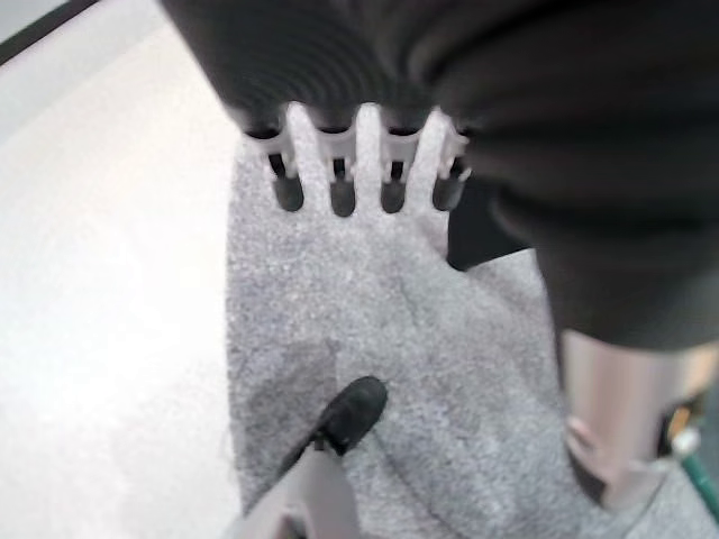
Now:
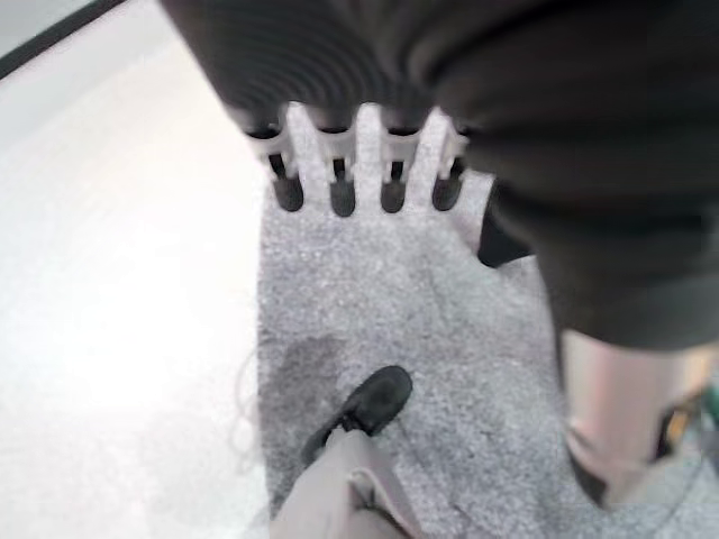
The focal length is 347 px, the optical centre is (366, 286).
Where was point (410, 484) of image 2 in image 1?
[389, 496]
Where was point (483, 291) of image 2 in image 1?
[454, 295]
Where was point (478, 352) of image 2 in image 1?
[451, 356]
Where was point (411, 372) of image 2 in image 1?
[386, 381]
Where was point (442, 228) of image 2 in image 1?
[410, 234]
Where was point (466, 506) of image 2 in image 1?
[445, 514]
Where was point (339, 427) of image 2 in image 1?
[312, 444]
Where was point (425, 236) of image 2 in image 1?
[394, 243]
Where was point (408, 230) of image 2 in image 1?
[377, 238]
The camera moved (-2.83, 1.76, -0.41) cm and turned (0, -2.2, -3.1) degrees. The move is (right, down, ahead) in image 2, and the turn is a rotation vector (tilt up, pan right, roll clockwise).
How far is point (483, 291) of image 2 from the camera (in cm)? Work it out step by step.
Same point in image 1: (454, 295)
Lens distortion: small
Corrected for the turn = (454, 295) rotated by (0, 2.2, 3.1) degrees = (468, 300)
Parallax in x = 468 - 483 = -15 px
Pixels from centre = 468 - 366 = 102 px
Depth = (focal length * move right - pixels from centre * move ahead) / parallax = (347 * (-2.83) - 102 * (-0.41)) / (-15) = (-982.01 - (-41.82)) / (-15) = -940.19 / (-15) = 62.7 cm
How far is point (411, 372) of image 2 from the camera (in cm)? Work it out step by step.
Same point in image 1: (386, 381)
Lens distortion: small
Corrected for the turn = (386, 381) rotated by (0, 2.2, 3.1) degrees = (394, 383)
Parallax in x = 394 - 411 = -17 px
Pixels from centre = 394 - 366 = 28 px
Depth = (focal length * move right - pixels from centre * move ahead) / parallax = (347 * (-2.83) - 28 * (-0.41)) / (-17) = (-982.01 - (-11.48)) / (-17) = -970.53 / (-17) = 57.1 cm
